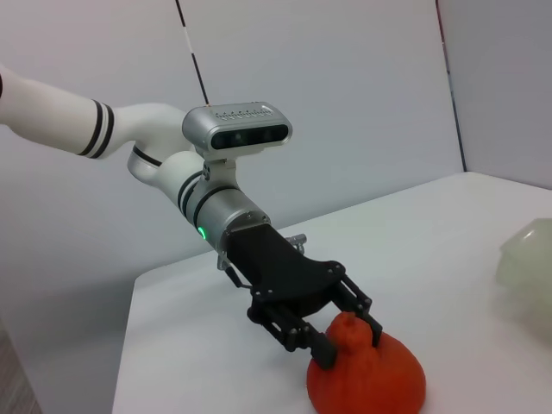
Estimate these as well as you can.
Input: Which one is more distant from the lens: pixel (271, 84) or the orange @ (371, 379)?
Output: pixel (271, 84)
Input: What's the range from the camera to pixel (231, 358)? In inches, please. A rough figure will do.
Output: about 20 in
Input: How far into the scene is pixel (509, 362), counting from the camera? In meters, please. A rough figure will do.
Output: about 0.40 m
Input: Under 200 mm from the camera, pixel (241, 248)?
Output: no
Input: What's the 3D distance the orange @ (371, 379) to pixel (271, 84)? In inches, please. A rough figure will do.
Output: about 23 in
